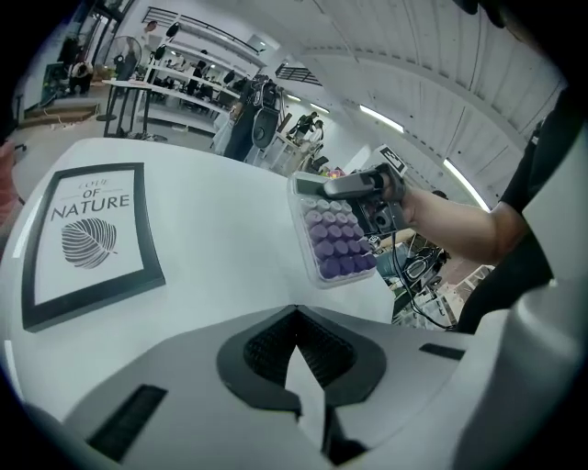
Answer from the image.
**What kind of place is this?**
A large indoor workshop or lab

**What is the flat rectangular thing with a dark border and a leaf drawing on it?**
It is a framed print with a leaf drawing and lettering on it.

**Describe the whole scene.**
A gripper reaches over a white table that holds a framed leaf print and a clear case of round-topped pieces shading from pale to dark purple. On the right, a person's arm extends toward a handheld device by the case. Behind the table is a large room with shelves, equipment, people and long ceiling lights.

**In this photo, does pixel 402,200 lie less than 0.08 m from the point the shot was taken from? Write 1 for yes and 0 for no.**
0

